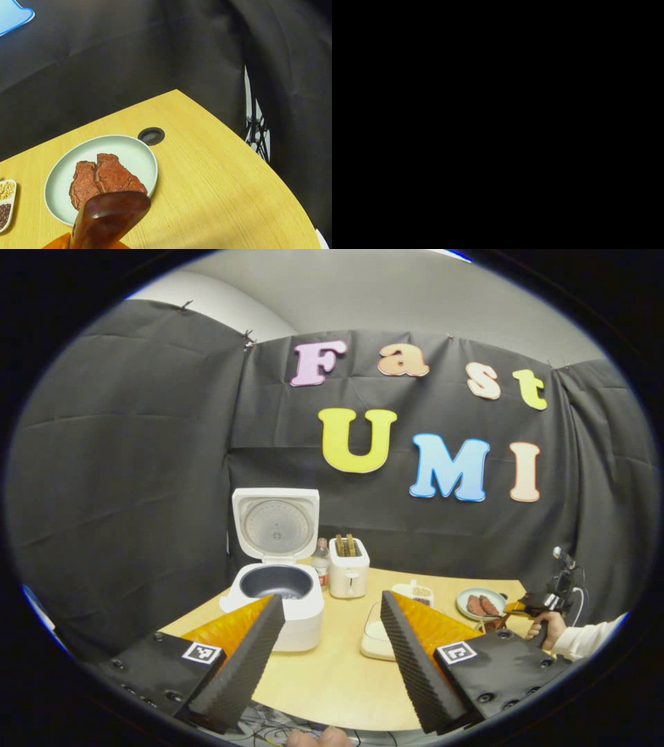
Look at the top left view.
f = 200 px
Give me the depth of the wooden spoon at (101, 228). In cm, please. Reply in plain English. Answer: Measured from the camera, the wooden spoon at (101, 228) is 6.1 centimeters away.
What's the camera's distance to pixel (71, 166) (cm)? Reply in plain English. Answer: Pixel (71, 166) has a depth from the camera of 34.2 centimeters.
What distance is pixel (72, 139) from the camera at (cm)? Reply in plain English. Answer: The z-distance from the camera to pixel (72, 139) is 43.1 centimeters.
